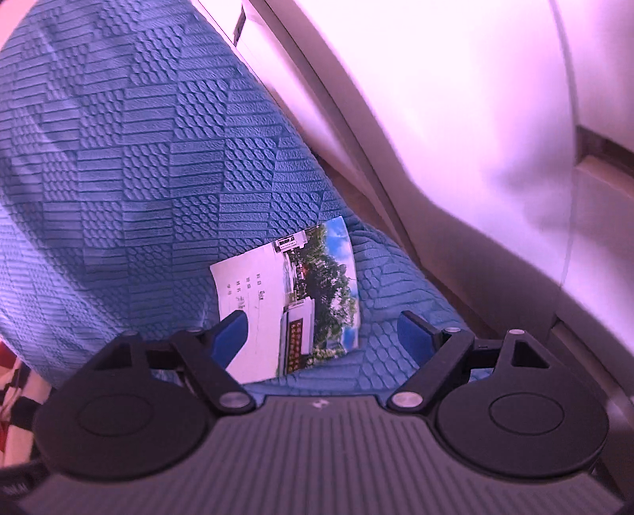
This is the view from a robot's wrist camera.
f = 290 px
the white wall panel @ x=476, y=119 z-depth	8.4 inches
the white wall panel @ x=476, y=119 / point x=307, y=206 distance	8.4 inches
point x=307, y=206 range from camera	13.8 inches
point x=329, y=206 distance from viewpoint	13.9 inches
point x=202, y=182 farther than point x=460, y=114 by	3.0 inches
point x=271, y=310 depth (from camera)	12.8 inches
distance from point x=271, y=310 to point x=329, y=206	5.5 inches
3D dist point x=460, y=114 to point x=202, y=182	10.9 inches
